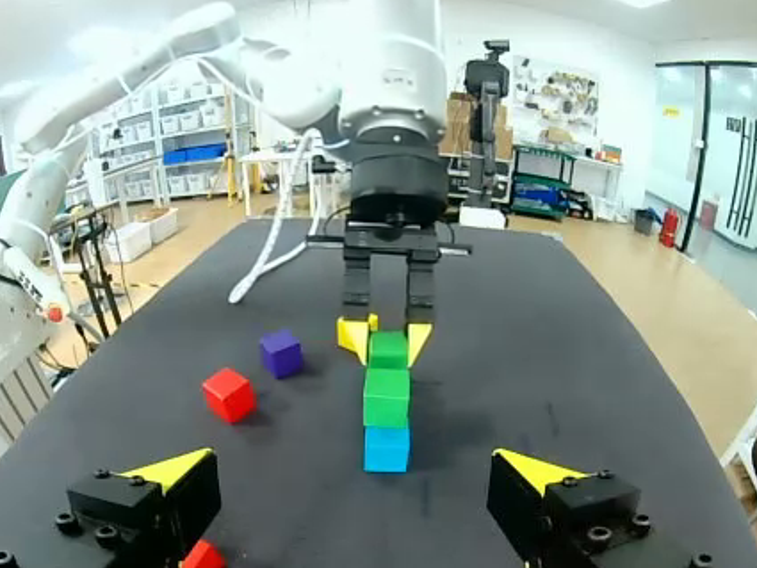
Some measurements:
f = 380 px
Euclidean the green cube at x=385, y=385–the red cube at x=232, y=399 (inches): 5.0
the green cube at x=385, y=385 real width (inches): 1.1
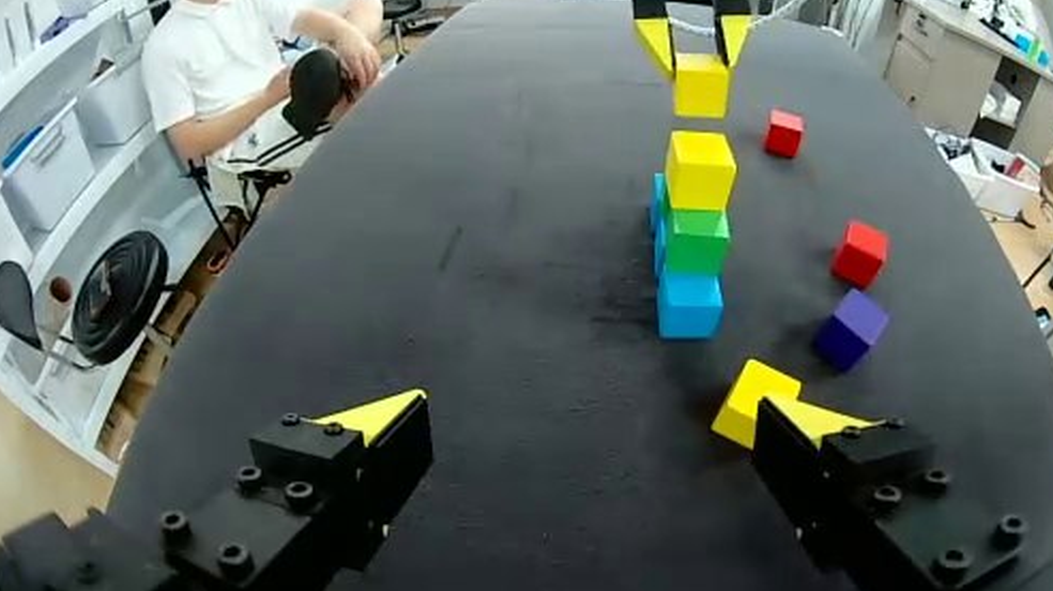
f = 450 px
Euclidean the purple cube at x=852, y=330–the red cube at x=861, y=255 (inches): 2.8
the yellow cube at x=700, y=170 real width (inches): 1.4
